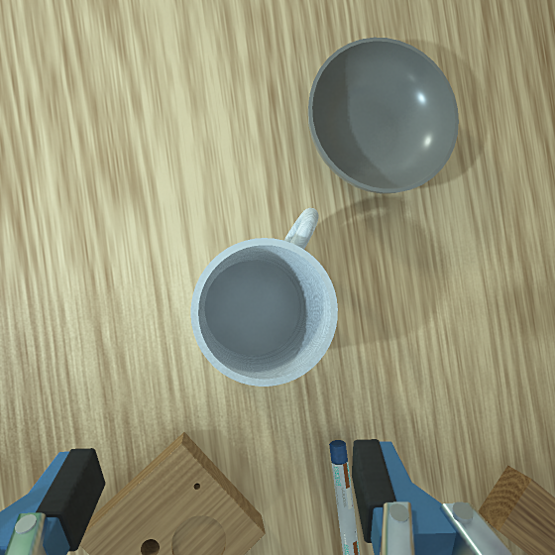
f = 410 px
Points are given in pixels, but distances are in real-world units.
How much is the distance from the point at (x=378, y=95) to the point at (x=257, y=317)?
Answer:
Around 21 cm
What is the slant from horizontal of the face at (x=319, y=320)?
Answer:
Around 90 degrees
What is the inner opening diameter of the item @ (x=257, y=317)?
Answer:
Around 8 cm
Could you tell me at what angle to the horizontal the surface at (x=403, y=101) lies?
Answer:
Around 30 degrees
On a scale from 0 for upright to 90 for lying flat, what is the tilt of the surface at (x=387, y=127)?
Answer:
Around 90 degrees
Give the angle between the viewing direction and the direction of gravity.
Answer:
Around 9 degrees
